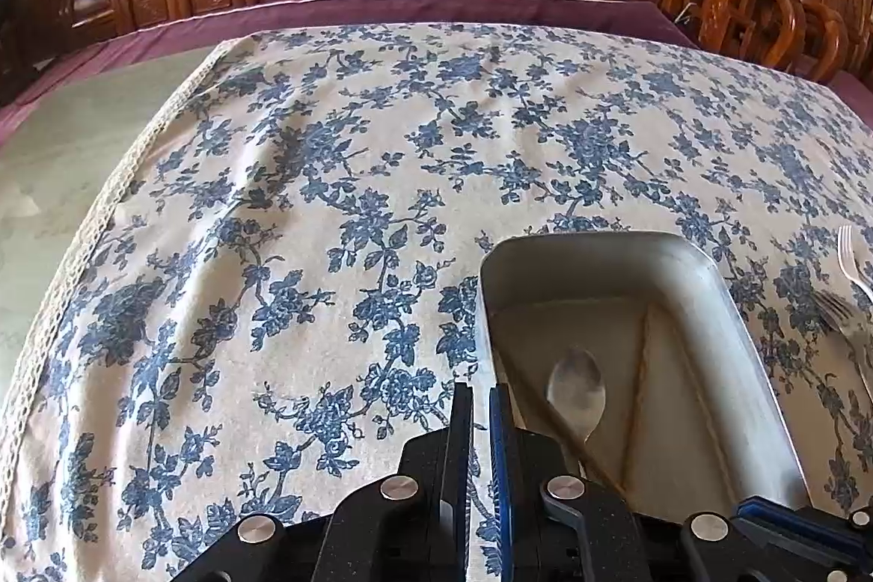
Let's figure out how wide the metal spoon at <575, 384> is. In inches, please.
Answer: 1.4 in.
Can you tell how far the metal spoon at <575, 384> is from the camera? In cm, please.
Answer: 22.6 cm.
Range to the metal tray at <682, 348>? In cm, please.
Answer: 24.4 cm.
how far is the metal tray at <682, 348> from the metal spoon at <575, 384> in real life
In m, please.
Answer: 0.071 m.
